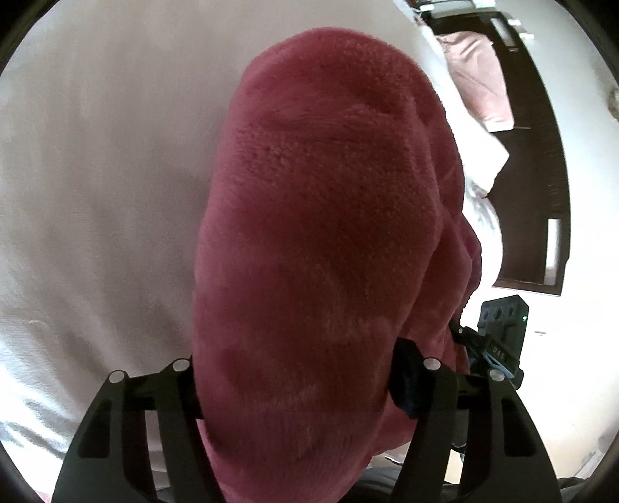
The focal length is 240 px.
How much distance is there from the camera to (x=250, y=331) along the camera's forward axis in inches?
2.96

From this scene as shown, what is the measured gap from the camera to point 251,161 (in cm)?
8.0

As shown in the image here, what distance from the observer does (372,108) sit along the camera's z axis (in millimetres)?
77

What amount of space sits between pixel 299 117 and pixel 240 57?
149mm

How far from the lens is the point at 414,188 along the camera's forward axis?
0.083m

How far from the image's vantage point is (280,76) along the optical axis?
0.247 feet

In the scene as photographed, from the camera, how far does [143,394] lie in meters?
0.065

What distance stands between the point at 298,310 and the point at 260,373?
2.6cm

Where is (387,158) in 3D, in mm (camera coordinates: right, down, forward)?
(29, -36, 79)

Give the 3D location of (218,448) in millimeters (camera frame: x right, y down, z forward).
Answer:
(-35, 75, 65)

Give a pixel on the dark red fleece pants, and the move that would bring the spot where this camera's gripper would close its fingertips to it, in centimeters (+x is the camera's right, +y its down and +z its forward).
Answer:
[329, 232], offset (0.7, -4.3, -5.3)

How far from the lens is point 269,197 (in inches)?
3.08

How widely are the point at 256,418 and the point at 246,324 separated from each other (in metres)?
0.035

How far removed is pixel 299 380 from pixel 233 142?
0.092 metres

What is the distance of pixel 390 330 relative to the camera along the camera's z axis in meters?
0.089

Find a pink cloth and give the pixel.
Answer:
[479, 77]
